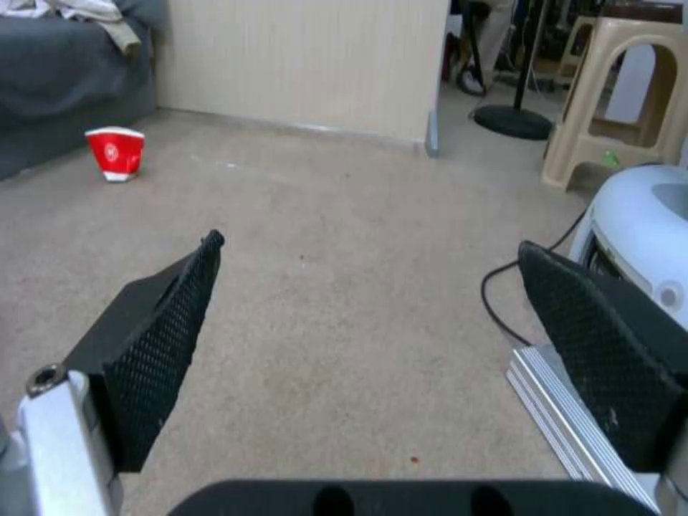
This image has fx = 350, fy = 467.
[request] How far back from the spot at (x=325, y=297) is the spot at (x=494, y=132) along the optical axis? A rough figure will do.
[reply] approximately 39 inches
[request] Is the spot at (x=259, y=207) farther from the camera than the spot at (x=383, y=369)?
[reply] yep
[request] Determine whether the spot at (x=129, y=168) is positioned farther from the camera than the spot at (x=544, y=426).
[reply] yep
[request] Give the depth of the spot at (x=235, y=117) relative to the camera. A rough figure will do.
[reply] approximately 60 inches
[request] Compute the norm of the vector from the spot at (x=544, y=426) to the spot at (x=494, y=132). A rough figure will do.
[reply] approximately 56 inches
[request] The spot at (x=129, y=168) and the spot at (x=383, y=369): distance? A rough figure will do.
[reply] approximately 34 inches
